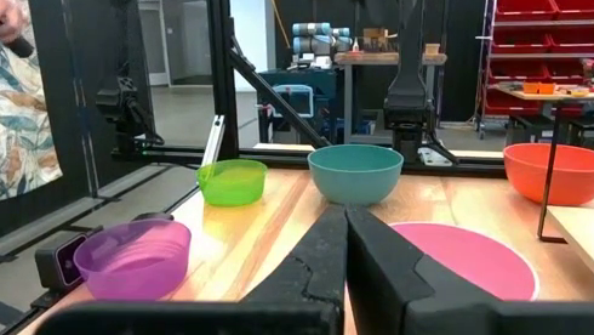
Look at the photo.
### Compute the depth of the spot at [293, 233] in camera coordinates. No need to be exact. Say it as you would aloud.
five hundred thirty-one millimetres

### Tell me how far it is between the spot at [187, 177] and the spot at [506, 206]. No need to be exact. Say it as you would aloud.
two thousand nine hundred ninety-eight millimetres

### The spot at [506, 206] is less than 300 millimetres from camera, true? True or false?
false

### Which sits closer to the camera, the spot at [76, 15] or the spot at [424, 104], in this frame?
the spot at [424, 104]

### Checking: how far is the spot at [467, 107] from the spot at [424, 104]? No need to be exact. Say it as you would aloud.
four thousand seventy-one millimetres

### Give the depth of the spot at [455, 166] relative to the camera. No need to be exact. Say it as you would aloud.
seven hundred twenty-four millimetres

